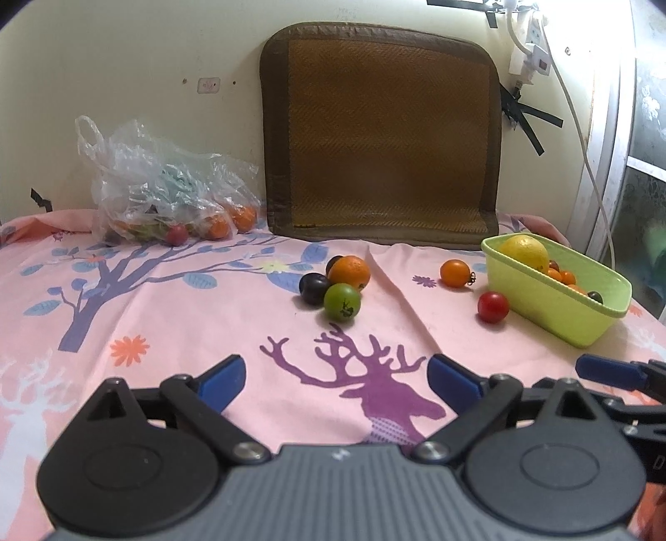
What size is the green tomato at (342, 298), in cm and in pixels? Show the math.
Actual span ≈ 2.9 cm
Edge pixels: (342, 283), (342, 321)
Span in the image = 321 - 283 = 38 px
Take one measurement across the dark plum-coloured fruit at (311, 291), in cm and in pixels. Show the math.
Actual span ≈ 2.6 cm
Edge pixels: (306, 303), (319, 273)
Span in the image = √((319 - 306)² + (303 - 273)²) = 33 px
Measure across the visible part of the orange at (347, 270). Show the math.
Actual span ≈ 3.3 cm
Edge pixels: (331, 266), (370, 276)
Span in the image = √((370 - 331)² + (276 - 266)²) = 40 px
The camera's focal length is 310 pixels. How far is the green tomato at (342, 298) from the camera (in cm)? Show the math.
Distance from the camera = focal length · actual span / span in the image = 310 · 2.9 / 38 = 23.7 cm
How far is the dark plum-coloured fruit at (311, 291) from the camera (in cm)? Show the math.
Distance from the camera = focal length · actual span / span in the image = 310 · 2.6 / 33 = 24.4 cm
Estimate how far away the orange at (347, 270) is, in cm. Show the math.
Distance from the camera = focal length · actual span / span in the image = 310 · 3.3 / 40 = 25.6 cm
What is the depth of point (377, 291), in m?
0.28
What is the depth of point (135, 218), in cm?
31.3
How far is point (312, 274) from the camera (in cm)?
25.4
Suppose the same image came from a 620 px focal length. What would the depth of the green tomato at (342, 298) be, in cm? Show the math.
Distance from the camera = focal length · actual span / span in the image = 620 · 2.9 / 38 = 47.3 cm
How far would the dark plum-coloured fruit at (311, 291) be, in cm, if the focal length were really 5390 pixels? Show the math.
Distance from the camera = focal length · actual span / span in the image = 5390 · 2.6 / 33 = 424.7 cm
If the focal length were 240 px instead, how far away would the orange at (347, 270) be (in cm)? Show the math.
Distance from the camera = focal length · actual span / span in the image = 240 · 3.3 / 40 = 19.8 cm
